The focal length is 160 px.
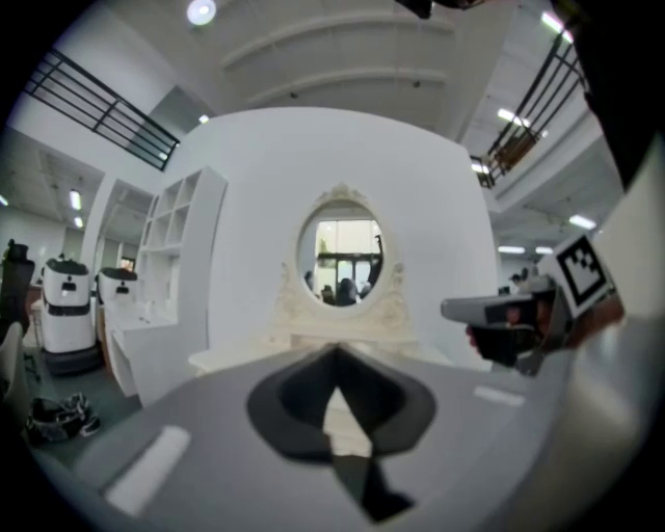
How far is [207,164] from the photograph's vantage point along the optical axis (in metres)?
1.226

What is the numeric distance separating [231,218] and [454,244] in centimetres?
140.4

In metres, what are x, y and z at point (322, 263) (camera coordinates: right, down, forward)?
(-0.058, -0.015, 0.807)

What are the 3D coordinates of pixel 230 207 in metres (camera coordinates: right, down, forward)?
(-0.781, -0.446, 1.014)

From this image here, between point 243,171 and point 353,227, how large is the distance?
3.341 feet

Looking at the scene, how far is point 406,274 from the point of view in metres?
0.698

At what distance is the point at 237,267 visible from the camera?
912mm

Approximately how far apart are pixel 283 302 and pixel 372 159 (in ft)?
3.111

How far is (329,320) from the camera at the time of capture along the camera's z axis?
72.7 centimetres

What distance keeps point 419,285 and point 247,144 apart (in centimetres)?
172.2

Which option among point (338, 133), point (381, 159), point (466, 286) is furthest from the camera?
point (338, 133)

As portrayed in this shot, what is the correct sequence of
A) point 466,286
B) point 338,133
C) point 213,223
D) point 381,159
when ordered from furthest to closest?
point 213,223 → point 338,133 → point 381,159 → point 466,286

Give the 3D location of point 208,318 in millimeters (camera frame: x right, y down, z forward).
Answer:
(-917, 382, 935)

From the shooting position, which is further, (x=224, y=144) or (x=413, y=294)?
(x=224, y=144)

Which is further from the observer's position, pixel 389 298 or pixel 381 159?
pixel 381 159

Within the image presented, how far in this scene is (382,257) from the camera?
750 mm

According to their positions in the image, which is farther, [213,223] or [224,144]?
[224,144]

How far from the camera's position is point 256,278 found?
862mm

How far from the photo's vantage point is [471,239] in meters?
0.648

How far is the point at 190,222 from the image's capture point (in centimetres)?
81.7

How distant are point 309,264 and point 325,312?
0.262 m

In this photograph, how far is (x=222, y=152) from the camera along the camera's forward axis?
1.185 metres

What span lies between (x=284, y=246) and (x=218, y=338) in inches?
31.86
